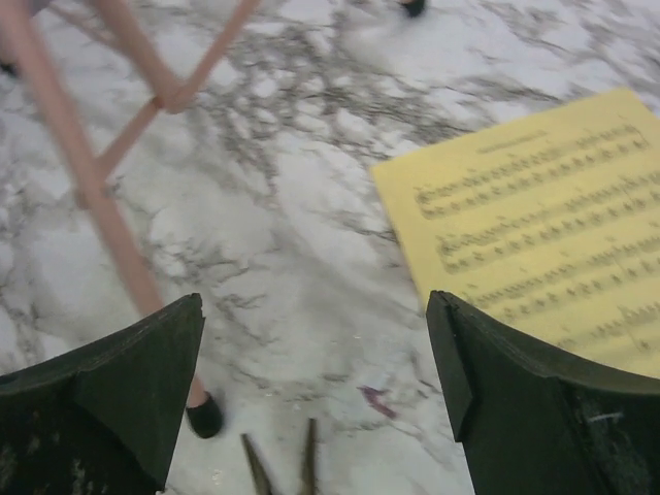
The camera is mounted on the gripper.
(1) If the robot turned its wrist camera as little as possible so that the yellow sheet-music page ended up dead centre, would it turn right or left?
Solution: right
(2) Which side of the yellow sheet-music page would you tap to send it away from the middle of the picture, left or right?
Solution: left
